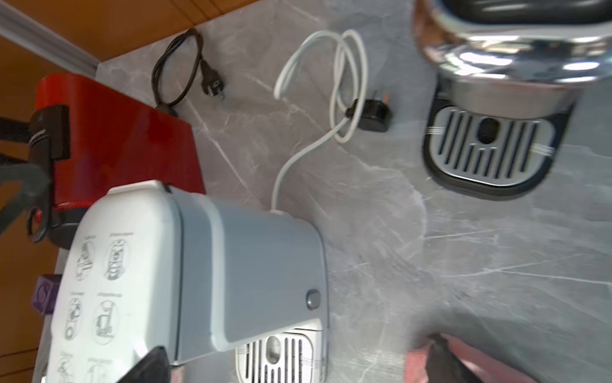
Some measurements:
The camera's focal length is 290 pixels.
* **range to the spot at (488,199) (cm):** 31.0
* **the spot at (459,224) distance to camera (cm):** 31.7
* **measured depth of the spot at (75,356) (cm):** 16.9
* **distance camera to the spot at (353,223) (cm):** 36.4
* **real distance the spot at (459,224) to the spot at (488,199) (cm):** 3.7
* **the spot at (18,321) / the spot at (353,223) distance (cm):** 72.3
